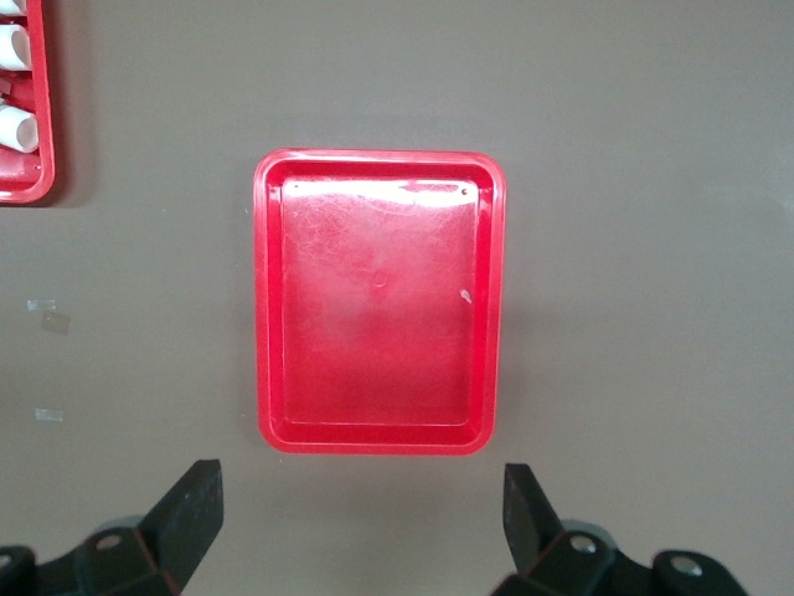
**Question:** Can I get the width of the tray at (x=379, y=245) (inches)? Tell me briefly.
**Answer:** roughly 10.3 inches

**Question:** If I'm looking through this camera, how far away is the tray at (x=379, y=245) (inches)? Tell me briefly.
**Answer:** About 21.2 inches from the camera.

